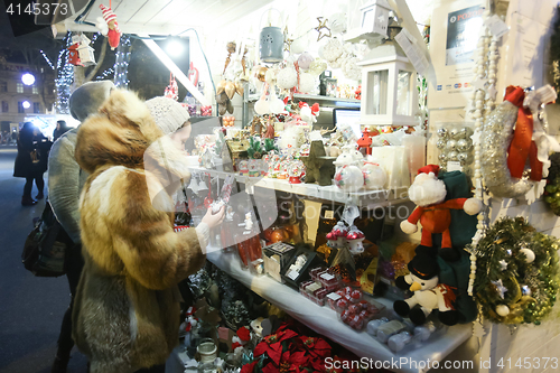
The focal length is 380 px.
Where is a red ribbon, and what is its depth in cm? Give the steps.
Position in the image: (522, 139)
Opposite edges: (515, 86), (531, 179)
Span in the image = √((531 - 515)² + (179 - 86)²) = 94 px
Physical span ≈ 28.9 cm
Distance = focal length × physical span / span in the image = 380 × 28.9 / 94 = 116.8 cm
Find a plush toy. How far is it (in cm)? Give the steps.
Position in the image: (435, 210)
Opposite edges: (425, 166), (448, 260)
Span in the image = √((448 - 425)² + (260 - 166)²) = 97 px
Physical span ≈ 33.8 cm
Distance = focal length × physical span / span in the image = 380 × 33.8 / 97 = 132.4 cm
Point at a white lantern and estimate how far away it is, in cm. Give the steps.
Position in the image: (388, 87)
Opposite edges: (386, 43), (390, 124)
Span in the image = √((390 - 386)² + (124 - 43)²) = 81 px
Physical span ≈ 31.6 cm
Distance = focal length × physical span / span in the image = 380 × 31.6 / 81 = 148.2 cm
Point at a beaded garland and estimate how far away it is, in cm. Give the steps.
Position in the image: (478, 115)
Opposite edges: (472, 295), (487, 10)
Span in the image = √((487 - 472)² + (295 - 10)²) = 285 px
Physical span ≈ 94.4 cm
Distance = focal length × physical span / span in the image = 380 × 94.4 / 285 = 125.9 cm
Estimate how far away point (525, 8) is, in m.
1.283
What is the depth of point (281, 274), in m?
1.897
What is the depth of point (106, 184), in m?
1.428
